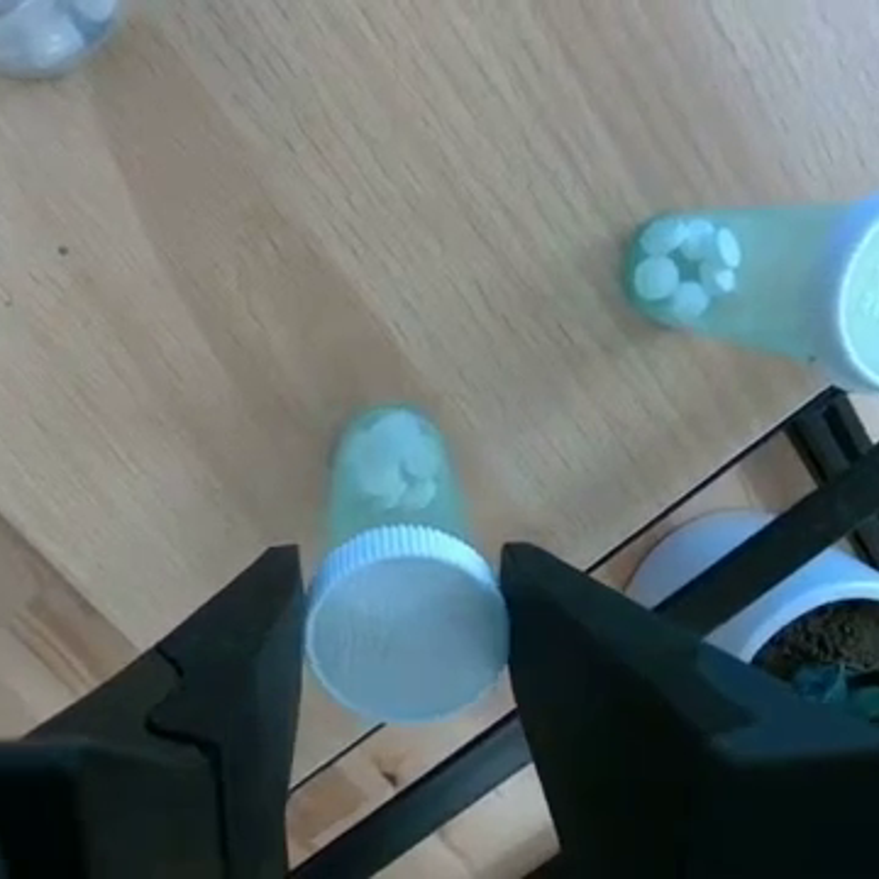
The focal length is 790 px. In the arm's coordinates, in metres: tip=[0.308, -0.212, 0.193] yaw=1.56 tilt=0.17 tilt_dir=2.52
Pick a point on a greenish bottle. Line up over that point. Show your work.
Greenish bottle: at (391, 562)
Where the gripper would land: (413, 573)
Gap right in the image ≈ -0.005 m
Gap up in the image ≈ 0.008 m
Image right, in the arm's axes = (cos(yaw), sin(yaw)) = (cos(1.56), sin(1.56)) = (0.011, 1.000)
Image up, in the arm's axes = (-sin(yaw), cos(yaw)) = (-1.000, 0.011)
Move = gap right · image right + gap up · image up = -0.005 · (0.011, 1.000) + 0.008 · (-1.000, 0.011) = (-0.008, -0.005) m
New position = tip + move = (0.308, -0.212) + (-0.008, -0.005) = (0.300, -0.217) m
Distance to move = √((-0.008)² + (-0.005)²) = 0.009 m
Lined up before moving (within 0.02 m)? 0.009 < 0.02, so yes
